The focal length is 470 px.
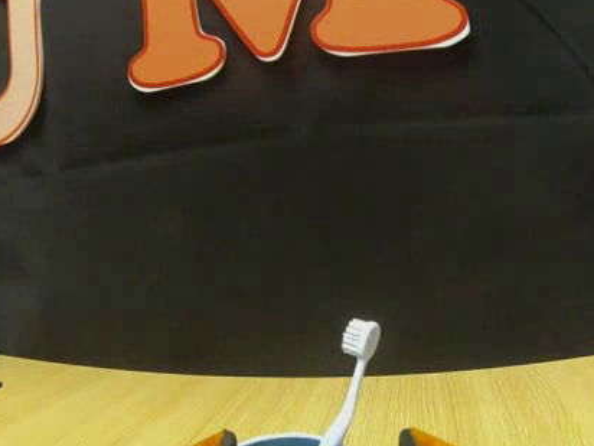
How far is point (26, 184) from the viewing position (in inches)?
22.77

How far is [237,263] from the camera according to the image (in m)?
0.535

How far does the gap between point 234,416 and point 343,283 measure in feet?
0.688

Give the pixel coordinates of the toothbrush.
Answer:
(348, 401)

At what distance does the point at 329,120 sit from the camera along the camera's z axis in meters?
0.456

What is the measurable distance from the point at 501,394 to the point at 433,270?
6.73 inches

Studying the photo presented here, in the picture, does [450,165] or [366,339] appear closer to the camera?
[366,339]

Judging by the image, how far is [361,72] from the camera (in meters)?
0.432

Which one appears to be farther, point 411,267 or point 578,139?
point 411,267

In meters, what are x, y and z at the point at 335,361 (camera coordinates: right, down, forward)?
(0.046, 0.192, 0.543)

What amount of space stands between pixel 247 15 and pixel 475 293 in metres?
0.416

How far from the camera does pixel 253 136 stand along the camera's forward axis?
48.1cm

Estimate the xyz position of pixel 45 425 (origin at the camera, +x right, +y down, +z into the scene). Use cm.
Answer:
(-30.5, 27.0, 44.6)

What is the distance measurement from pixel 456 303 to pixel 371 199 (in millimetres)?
162

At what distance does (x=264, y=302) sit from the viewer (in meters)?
0.541

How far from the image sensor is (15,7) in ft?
1.639

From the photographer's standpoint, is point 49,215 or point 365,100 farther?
point 49,215

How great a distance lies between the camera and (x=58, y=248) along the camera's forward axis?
598 mm
